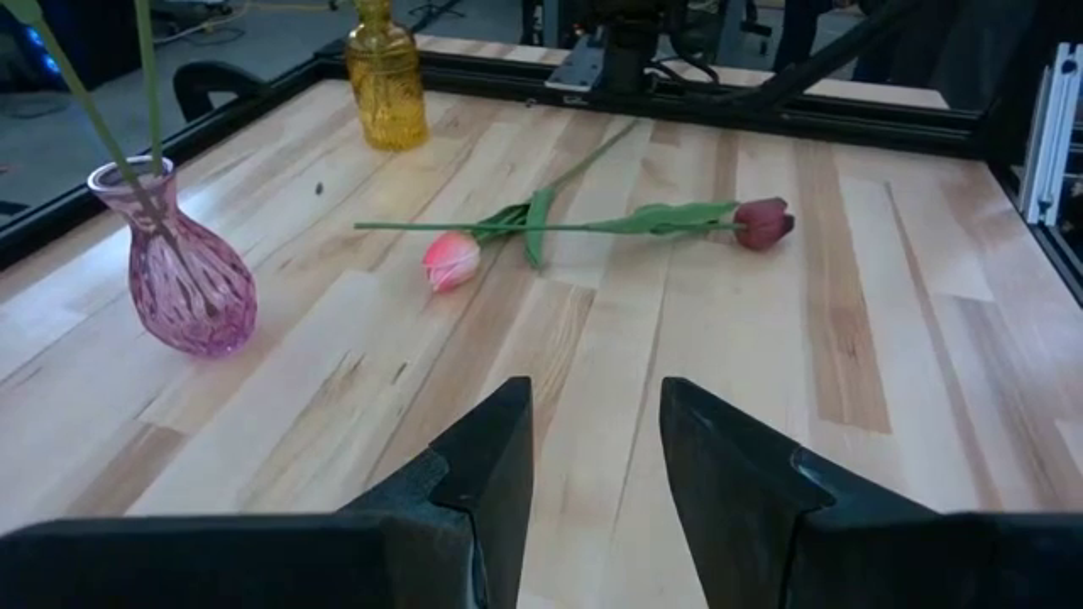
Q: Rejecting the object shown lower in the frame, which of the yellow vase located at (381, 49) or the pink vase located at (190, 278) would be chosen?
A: The yellow vase.
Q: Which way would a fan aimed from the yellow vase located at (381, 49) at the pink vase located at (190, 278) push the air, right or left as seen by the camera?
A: Left.
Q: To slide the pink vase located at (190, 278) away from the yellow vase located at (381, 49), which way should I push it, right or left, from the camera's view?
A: Left.
